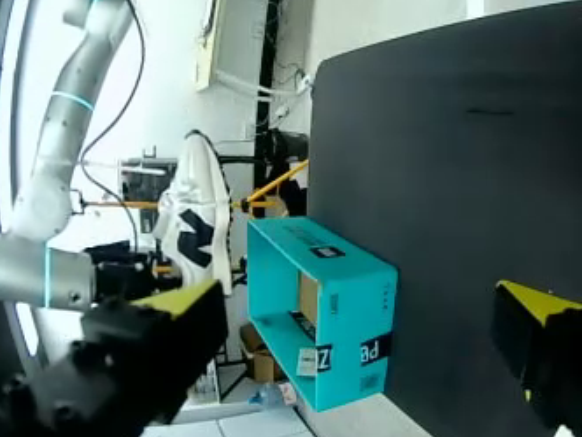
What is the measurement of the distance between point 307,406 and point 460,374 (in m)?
3.00

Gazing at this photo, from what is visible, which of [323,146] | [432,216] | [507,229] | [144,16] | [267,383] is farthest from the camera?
[267,383]

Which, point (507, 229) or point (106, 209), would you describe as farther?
point (106, 209)

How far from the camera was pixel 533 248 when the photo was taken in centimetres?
37.7

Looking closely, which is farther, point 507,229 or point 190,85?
point 190,85

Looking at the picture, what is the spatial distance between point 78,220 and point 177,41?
71.66 inches

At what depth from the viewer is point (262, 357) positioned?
11.101 feet

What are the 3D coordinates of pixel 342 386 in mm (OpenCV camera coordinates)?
(84, 320, 642)

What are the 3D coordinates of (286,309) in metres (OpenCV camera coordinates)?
(-0.018, 0.259, 1.032)

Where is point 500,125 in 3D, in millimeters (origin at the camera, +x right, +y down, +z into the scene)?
(267, -114, 408)

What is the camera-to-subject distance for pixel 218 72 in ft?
9.43

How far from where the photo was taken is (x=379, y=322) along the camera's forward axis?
639 mm

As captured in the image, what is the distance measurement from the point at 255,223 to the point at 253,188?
2.70m

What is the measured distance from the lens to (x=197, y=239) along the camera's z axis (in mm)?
579

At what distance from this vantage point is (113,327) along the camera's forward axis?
0.07 m

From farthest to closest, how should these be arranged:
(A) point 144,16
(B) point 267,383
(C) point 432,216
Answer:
1. (B) point 267,383
2. (A) point 144,16
3. (C) point 432,216

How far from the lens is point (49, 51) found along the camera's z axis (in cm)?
251.5

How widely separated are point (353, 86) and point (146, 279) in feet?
1.81

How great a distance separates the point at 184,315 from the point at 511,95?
457 millimetres

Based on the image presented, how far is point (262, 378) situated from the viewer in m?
3.46

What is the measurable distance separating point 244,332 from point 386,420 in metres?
2.02

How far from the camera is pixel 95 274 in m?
0.52

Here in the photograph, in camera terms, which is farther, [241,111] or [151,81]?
[241,111]
